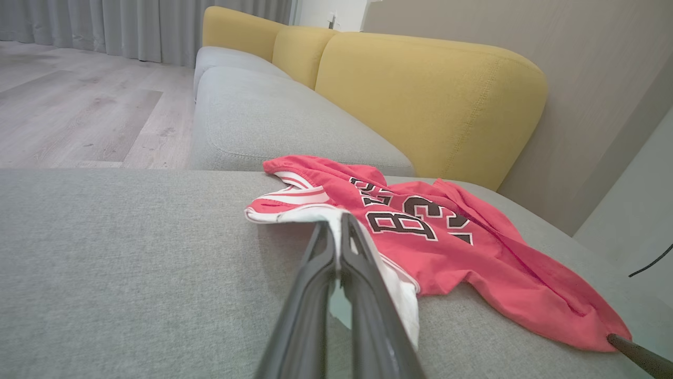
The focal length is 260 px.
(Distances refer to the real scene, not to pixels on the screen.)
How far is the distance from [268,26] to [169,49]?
130.3 cm

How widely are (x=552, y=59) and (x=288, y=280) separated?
99.0cm

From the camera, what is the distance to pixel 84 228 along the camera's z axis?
19.4cm

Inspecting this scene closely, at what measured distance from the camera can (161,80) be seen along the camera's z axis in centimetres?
208.2

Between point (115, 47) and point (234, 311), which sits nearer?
point (234, 311)

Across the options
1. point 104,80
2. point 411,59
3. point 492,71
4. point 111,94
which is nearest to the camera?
point 492,71

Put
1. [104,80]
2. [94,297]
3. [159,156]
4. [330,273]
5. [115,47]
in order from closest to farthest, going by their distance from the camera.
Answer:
[330,273] < [94,297] < [159,156] < [104,80] < [115,47]

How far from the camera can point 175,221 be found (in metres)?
0.225

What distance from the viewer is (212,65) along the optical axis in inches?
53.59

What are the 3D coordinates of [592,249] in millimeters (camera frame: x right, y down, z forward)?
(882, 164, 848)

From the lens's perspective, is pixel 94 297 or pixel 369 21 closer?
pixel 94 297

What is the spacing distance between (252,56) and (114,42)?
1747 mm

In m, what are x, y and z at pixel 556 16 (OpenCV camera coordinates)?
(0.652, -0.551, 0.720)

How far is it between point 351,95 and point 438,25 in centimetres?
49.0

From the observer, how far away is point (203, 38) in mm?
2213

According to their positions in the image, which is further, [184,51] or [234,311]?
[184,51]

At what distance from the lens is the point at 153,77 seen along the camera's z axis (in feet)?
6.993

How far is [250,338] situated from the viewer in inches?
6.12

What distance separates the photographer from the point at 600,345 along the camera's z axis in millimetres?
220

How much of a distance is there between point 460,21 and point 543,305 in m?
1.181

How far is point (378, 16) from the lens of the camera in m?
1.494

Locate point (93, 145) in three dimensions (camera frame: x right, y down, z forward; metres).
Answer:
(-0.982, -0.229, 0.997)

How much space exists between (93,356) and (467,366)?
0.227m
